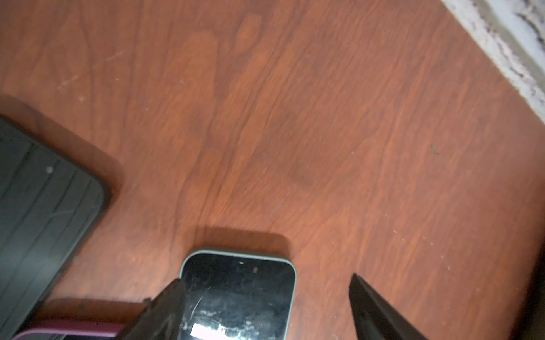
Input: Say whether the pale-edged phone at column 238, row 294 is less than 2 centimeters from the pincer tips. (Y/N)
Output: N
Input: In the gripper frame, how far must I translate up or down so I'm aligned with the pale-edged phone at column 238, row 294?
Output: 3.2 centimeters down
